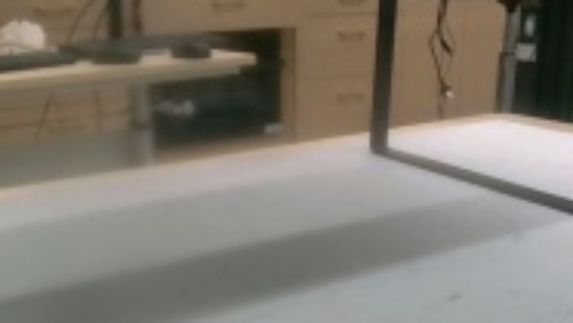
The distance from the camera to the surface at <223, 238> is 31 centimeters.
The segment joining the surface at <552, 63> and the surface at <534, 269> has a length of 125 centimeters.
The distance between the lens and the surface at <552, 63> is 142 centimeters.
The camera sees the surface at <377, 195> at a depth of 37 centimeters.
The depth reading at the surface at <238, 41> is 277 centimeters.
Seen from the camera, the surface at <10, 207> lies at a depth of 35 centimeters.
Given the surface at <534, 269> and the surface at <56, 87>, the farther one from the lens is the surface at <56, 87>.
